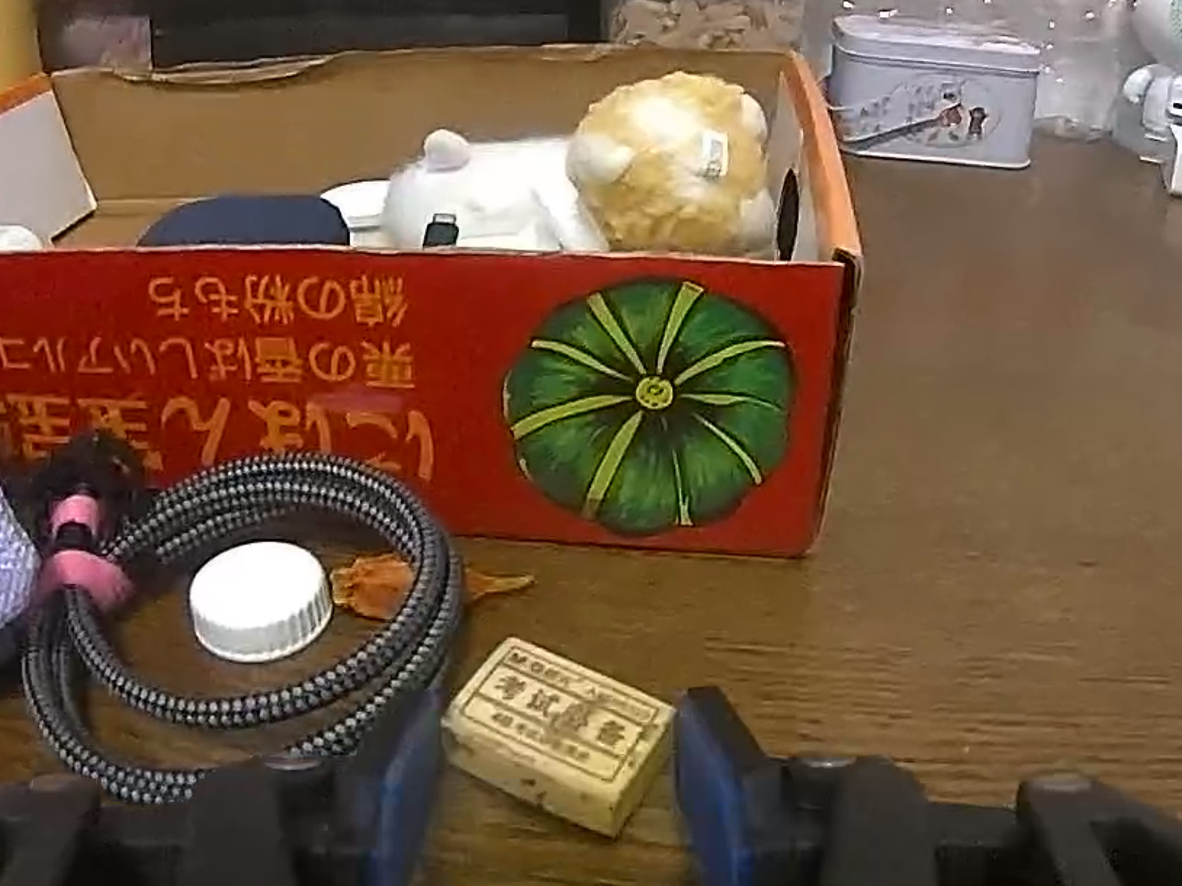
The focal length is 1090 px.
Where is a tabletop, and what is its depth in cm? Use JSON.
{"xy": [1147, 494], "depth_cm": 25.8}
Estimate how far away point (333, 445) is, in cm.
23.7
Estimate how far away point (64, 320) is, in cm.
22.8
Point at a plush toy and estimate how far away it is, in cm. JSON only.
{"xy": [609, 167], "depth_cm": 27.5}
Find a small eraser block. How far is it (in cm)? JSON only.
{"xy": [558, 734], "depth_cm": 15.6}
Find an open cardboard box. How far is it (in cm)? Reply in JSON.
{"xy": [275, 407], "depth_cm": 23.3}
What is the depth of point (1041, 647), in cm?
21.0
